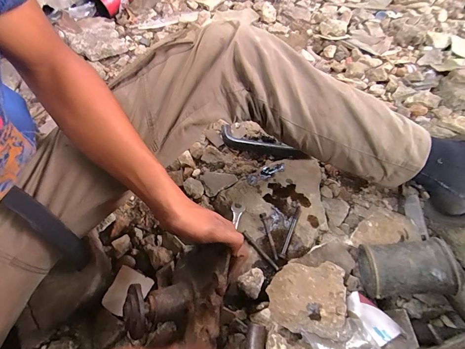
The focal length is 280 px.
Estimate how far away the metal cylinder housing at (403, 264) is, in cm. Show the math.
Opposite edges: (358, 271), (461, 266)
Real size ≈ 15.8 cm
Size in pixels = √((461 - 358)² + (271 - 266)²) = 103 px
Distance = focal length × real size / size in pixels = 280 × 15.8 / 103 = 43.0 cm
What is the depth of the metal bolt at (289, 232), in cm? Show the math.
Opposite edges: (299, 205), (281, 258)
Real size ≈ 10.1 cm
Size in pixels = √((299 - 281)² + (258 - 205)²) = 56 px
Distance = focal length × real size / size in pixels = 280 × 10.1 / 56 = 50.5 cm
